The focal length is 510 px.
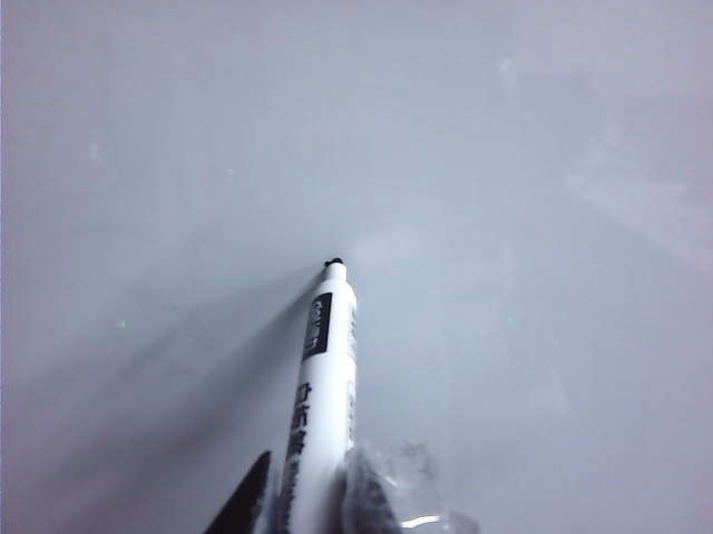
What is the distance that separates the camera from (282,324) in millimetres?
195

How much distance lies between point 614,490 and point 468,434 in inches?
2.45

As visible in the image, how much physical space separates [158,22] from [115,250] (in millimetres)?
82

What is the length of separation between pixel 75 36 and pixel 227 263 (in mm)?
91

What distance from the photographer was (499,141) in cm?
16.8

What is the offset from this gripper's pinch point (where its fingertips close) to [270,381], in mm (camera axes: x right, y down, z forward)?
(-28, 9, 107)

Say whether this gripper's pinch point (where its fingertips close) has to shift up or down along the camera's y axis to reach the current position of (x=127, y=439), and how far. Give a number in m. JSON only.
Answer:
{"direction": "down", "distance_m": 0.034}

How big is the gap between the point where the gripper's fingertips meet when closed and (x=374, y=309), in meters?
0.095

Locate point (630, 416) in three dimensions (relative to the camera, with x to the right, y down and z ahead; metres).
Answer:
(0.101, 0.057, 0.192)

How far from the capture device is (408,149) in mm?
171

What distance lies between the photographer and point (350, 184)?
0.177 meters

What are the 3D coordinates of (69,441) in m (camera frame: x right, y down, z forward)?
(-0.119, 0.072, 0.207)

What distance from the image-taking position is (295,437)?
10.9 centimetres

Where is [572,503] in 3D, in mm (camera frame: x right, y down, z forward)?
(84, 96, 205)

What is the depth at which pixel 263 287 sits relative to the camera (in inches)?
7.51

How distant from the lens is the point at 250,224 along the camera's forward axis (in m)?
0.185

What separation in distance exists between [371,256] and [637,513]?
150 mm

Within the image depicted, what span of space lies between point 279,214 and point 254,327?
4.6 cm

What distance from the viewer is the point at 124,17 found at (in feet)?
0.552

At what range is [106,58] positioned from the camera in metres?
0.172

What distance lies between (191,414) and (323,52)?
14.7cm

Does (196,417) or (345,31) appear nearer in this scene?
(345,31)

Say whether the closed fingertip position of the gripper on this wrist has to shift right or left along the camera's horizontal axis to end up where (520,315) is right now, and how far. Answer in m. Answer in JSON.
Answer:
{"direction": "right", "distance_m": 0.066}
